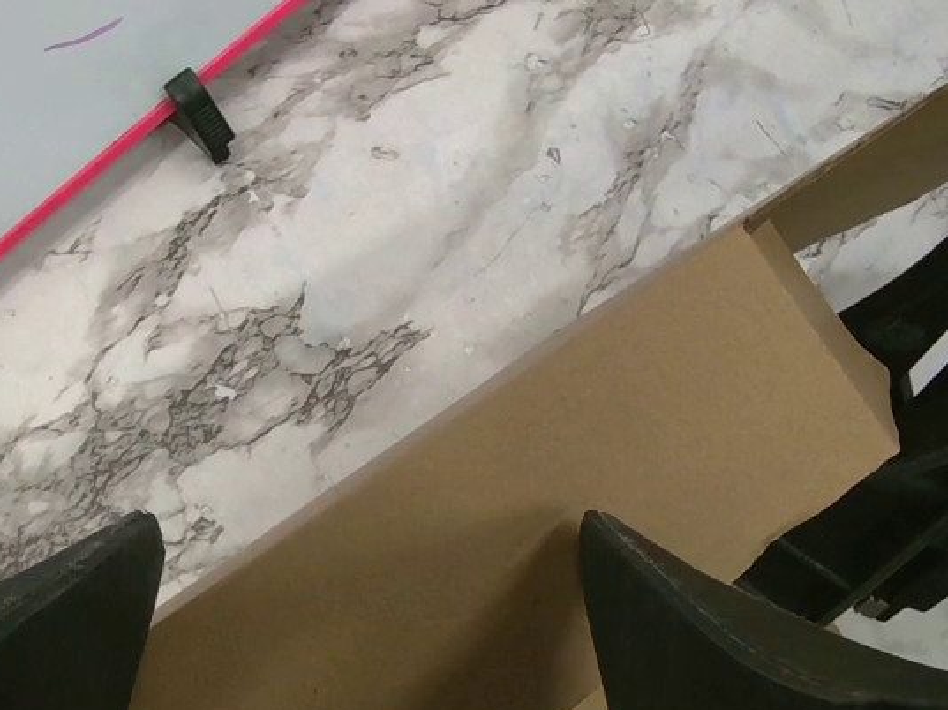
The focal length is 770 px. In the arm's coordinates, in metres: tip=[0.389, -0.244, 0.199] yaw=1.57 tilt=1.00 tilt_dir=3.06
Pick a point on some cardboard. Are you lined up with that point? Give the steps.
Cardboard: at (373, 661)
Spot straight below the gripper: (365, 529)
Error right in the image ≈ 0.001 m
Error up in the image ≈ -0.025 m
Image right, in the arm's axes = (cos(yaw), sin(yaw)) = (cos(1.57), sin(1.57)) = (0.001, 1.000)
Image up, in the arm's axes = (-sin(yaw), cos(yaw)) = (-1.000, 0.001)
Move = error right × image right + error up × image up = 0.001 × (0.001, 1.000) + (-0.025) × (-1.000, 0.001) = (0.025, 0.001) m
Goal = tip + move = (0.389, -0.244) + (0.025, 0.001) = (0.414, -0.243) m
Length of the move = √(0.025² + 0.001²) = 0.025 m
Lined up (within 0.02 m)? 0.025 ≥ 0.02, so no
